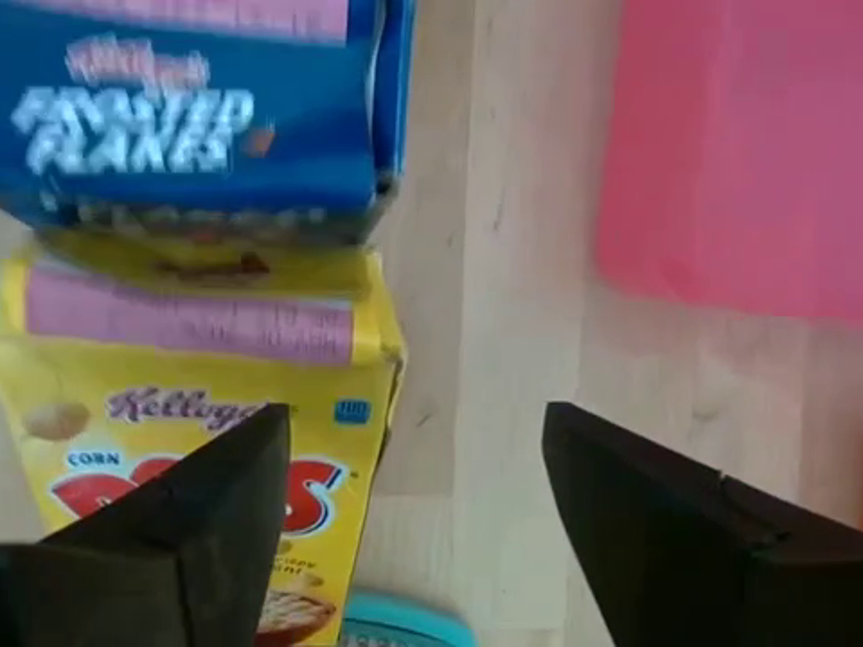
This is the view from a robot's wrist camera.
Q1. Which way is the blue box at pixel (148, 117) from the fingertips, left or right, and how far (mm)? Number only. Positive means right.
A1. -41

